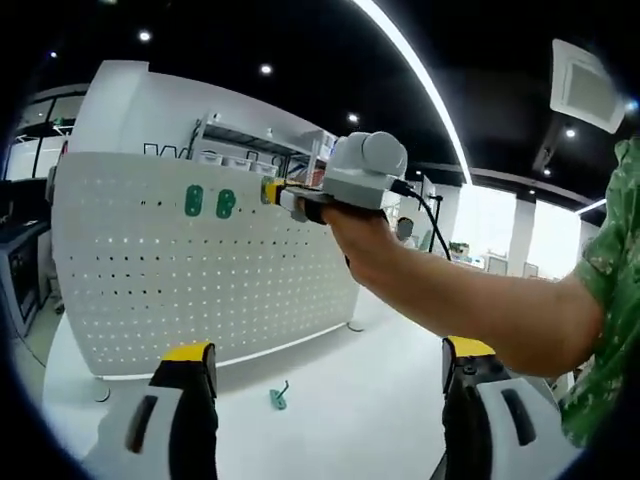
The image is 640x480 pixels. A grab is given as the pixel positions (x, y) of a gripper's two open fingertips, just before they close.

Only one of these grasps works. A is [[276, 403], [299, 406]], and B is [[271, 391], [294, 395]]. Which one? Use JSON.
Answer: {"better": "B", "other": "misses"}

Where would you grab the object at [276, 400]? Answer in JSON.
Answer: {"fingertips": [[260, 390], [296, 397]]}

